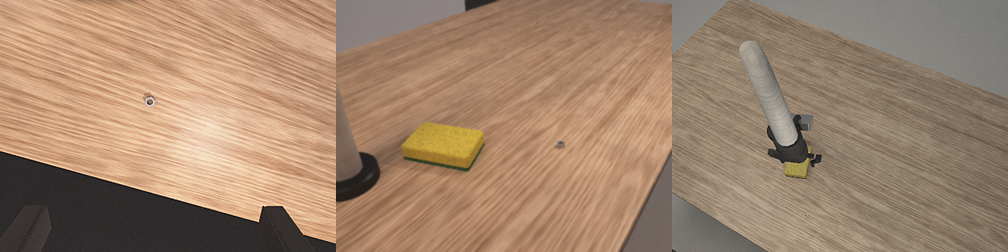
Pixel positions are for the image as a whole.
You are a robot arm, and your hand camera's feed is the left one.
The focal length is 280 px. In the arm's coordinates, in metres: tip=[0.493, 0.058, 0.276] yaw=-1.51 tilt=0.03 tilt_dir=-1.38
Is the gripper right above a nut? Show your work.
Nut: at (151, 103)
Spot straight below the gripper: (150, 54)
Gap right in the image ~ 0.002 m
Gap up in the image ~ -0.063 m
Image right, in the arm's axes = (cos(yaw), sin(yaw)) = (cos(-1.51), sin(-1.51)) = (0.061, -0.998)
Image up, in the arm's axes = (-sin(yaw), cos(yaw)) = (0.998, 0.061)
Move = gap right * image right + gap up * image up = 0.002 * (0.061, -0.998) + (-0.063) * (0.998, 0.061) = (-0.063, -0.006) m
Goal = tip + move = (0.493, 0.058) + (-0.063, -0.006) = (0.430, 0.052) m
Distance to move = sqrt((-0.063)**2 + (-0.006)**2) = 0.063 m
Lined up (within 0.02 m)? 0.063 >= 0.02, so no
